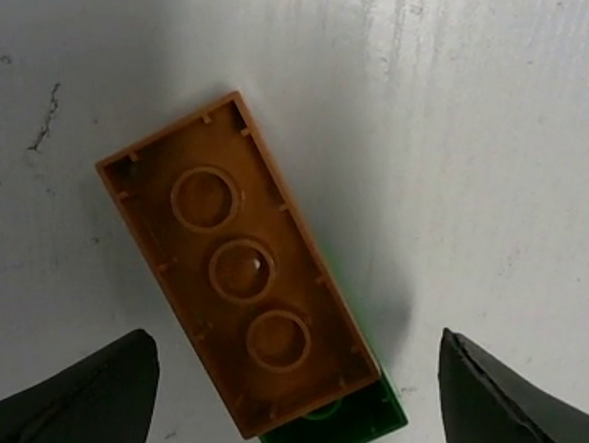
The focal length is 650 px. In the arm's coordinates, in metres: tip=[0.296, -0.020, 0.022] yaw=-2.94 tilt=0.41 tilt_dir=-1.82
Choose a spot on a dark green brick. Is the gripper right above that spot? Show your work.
Dark green brick: pixel (331, 437)
Going straight down, the gripper lands at: (295, 343)
Offset right in the picture ≈ 0.005 m
Offset up in the picture ≈ -0.018 m
Picture right, in the arm's axes = (cos(yaw), sin(yaw)) = (cos(-2.94), sin(-2.94)) = (-0.980, -0.200)
Picture up, in the arm's axes = (-sin(yaw), cos(yaw)) = (0.200, -0.980)
Move = offset right × picture right + offset up × picture up = 0.005 × (-0.980, -0.200) + (-0.018) × (0.200, -0.980) = (-0.009, 0.017) m
Target = tip + move = (0.296, -0.020) + (-0.009, 0.017) = (0.287, -0.003) m
Distance to move = √((-0.009)² + 0.017²) = 0.019 m
Lined up (within 0.02 m)? 0.019 < 0.02, so yes
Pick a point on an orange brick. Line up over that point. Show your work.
Orange brick: pixel (242, 267)
Going straight down, the gripper lands at: (295, 343)
Offset right in the picture ≈ -0.012 m
Offset up in the picture ≈ 0.025 m
Picture right, in the arm's axes = (cos(yaw), sin(yaw)) = (cos(-2.94), sin(-2.94)) = (-0.980, -0.200)
Picture up, in the arm's axes = (-sin(yaw), cos(yaw)) = (0.200, -0.980)
Move = offset right × picture right + offset up × picture up = -0.012 × (-0.980, -0.200) + 0.025 × (0.200, -0.980) = (0.017, -0.022) m
Target = tip + move = (0.296, -0.020) + (0.017, -0.022) = (0.313, -0.042) m
Distance to move = √(0.017² + (-0.022)²) = 0.028 m
Lined up before the move (within 0.02 m)? 0.028 ≥ 0.02, so no
